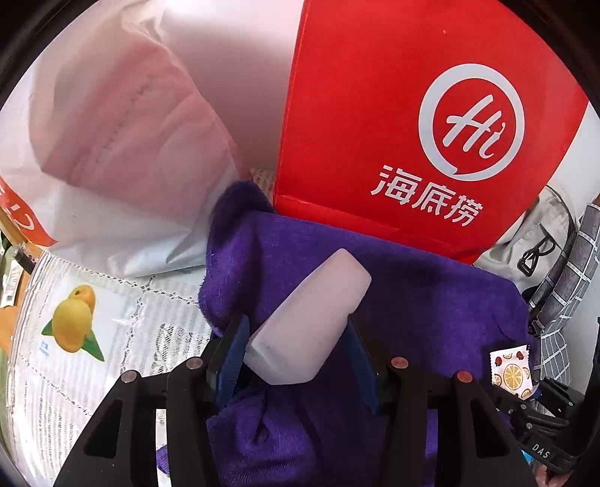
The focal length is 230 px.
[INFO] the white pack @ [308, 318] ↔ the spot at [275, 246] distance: 8 centimetres
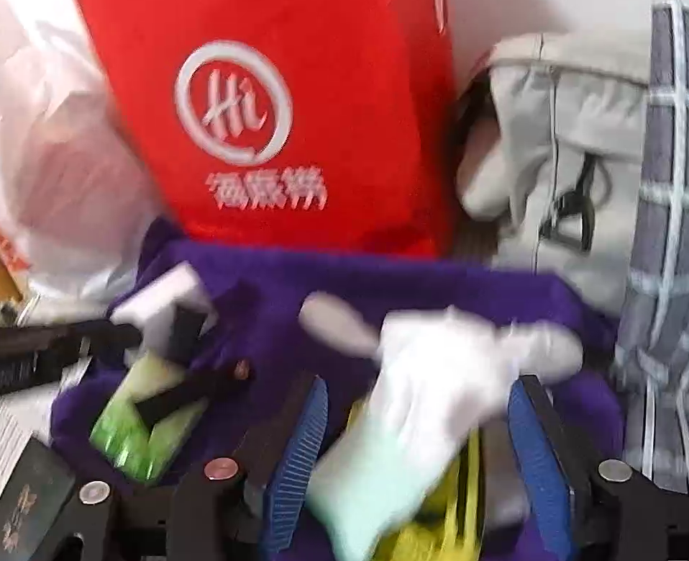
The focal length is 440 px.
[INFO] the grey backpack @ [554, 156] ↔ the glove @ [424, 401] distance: 16 centimetres
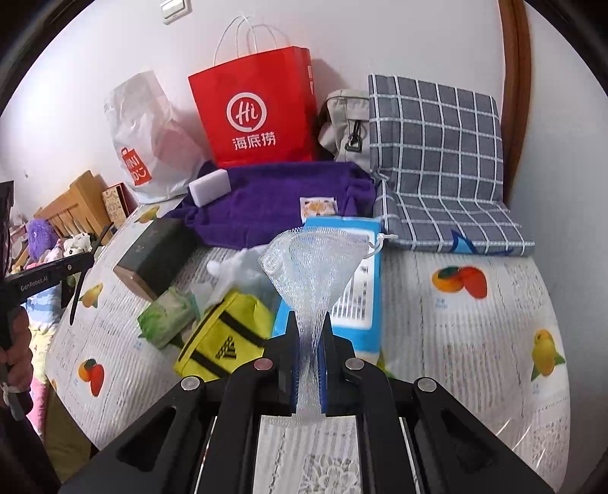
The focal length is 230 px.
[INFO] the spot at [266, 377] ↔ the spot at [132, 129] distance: 54 centimetres
